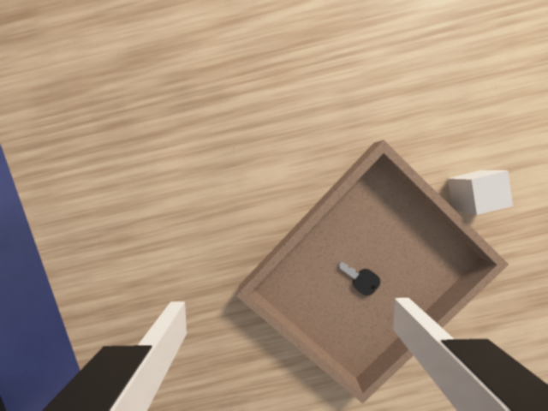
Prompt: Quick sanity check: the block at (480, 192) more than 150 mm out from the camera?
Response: yes

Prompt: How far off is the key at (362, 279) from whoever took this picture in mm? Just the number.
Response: 247

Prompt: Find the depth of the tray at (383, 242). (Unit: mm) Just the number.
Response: 247

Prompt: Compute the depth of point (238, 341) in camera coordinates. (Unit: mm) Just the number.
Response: 260

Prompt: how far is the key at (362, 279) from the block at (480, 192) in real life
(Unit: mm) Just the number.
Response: 119

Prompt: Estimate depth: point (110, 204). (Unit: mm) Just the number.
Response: 242

